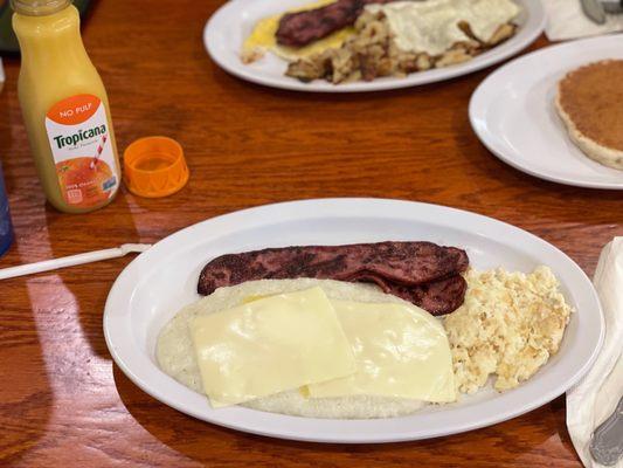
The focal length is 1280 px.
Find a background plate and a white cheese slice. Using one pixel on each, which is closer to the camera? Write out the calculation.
Background plate: pixel (336, 227), depth ≈ 82.5 cm
White cheese slice: pixel (270, 346), depth ≈ 70.6 cm
Comparison: 70.6 < 82.5
Closer: white cheese slice
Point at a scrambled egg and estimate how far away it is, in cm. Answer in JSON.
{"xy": [505, 327], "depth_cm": 72.3}
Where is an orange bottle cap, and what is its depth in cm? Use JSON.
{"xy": [154, 166], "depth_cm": 90.3}
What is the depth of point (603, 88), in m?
0.930
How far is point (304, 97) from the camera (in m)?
0.987
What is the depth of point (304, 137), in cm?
94.3
